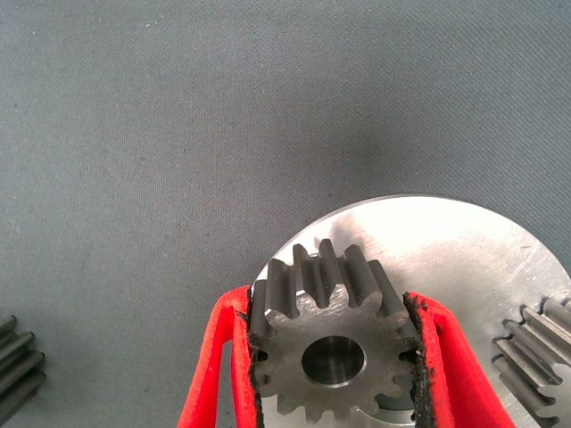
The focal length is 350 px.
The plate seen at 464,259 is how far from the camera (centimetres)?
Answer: 13.4 centimetres.
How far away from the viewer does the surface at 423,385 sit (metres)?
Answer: 0.072 metres.
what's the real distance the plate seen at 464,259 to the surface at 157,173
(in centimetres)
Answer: 12.3 centimetres.
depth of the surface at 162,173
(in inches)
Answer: 5.3 inches.
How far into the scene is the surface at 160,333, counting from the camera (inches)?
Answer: 5.8 inches.
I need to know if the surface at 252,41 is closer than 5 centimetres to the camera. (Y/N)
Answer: N.
